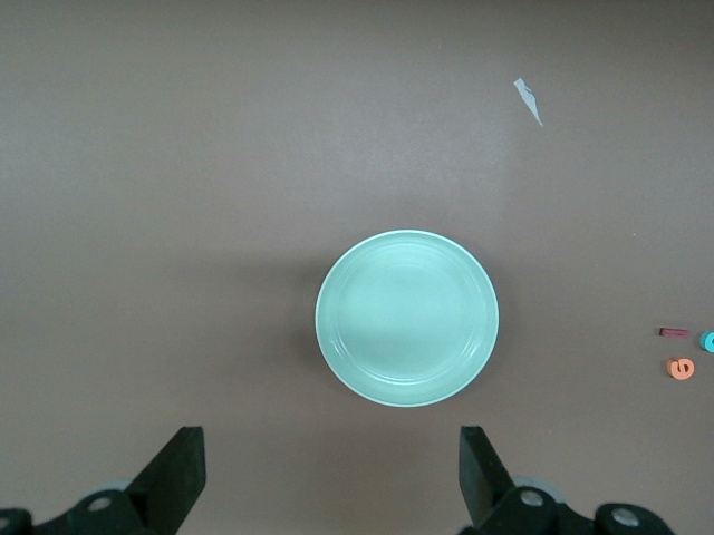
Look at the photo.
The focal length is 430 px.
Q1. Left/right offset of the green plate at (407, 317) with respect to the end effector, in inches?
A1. Measured left/right from the fingertips, the green plate at (407, 317) sits 2.5 in to the right.

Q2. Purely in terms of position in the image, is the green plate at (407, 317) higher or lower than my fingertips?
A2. In the image, the green plate at (407, 317) appears higher than the fingertips.

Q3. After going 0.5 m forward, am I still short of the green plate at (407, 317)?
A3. No

